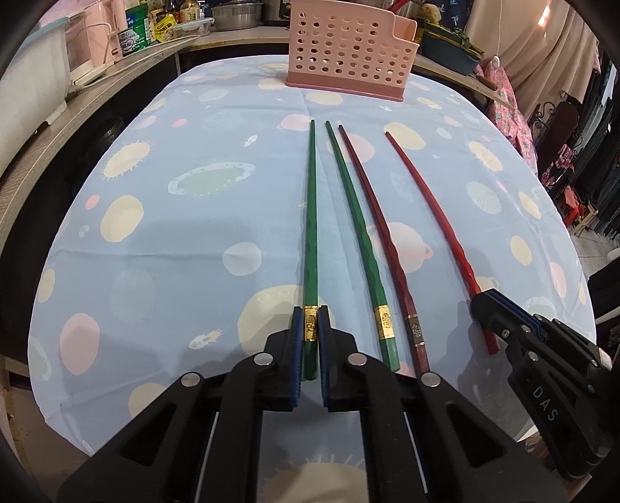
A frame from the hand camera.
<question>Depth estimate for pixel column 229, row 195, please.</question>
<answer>Its depth is about 16.8 cm.</answer>
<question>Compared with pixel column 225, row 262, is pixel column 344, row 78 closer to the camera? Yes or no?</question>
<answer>no</answer>
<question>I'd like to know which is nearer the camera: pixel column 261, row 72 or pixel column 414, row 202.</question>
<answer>It looks like pixel column 414, row 202 is nearer.</answer>
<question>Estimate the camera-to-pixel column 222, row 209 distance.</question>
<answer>It's 16.2 cm away.</answer>
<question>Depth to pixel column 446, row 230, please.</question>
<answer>Its depth is about 17.0 cm.</answer>
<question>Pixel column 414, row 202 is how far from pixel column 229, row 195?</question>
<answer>Roughly 14.8 cm.</answer>
